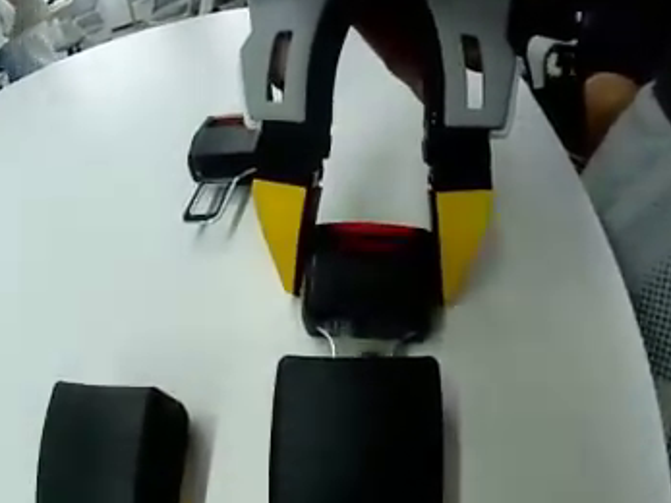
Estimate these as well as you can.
depth reading for the surface at 575,325 - 156mm
3D distance between the surface at 211,368 and the surface at 575,325 - 155mm
depth of the surface at 401,111 - 271mm
closer one (the surface at 196,223, the surface at 211,368) - the surface at 211,368
the surface at 26,498 or the surface at 225,177 nearer camera - the surface at 26,498
the surface at 138,196 depth value - 229mm
the surface at 196,223 distance from the surface at 26,498 - 158mm
